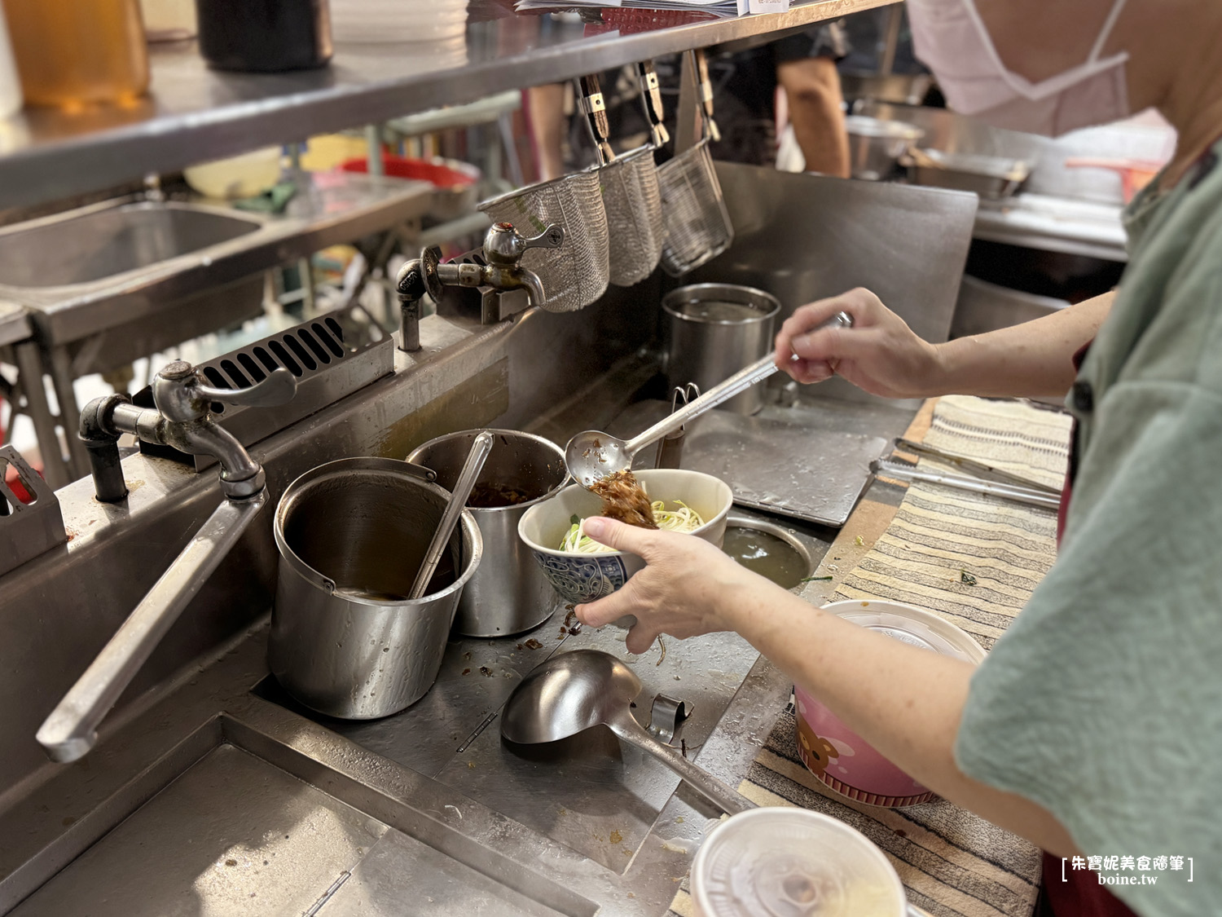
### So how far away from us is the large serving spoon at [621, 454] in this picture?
3.4 ft

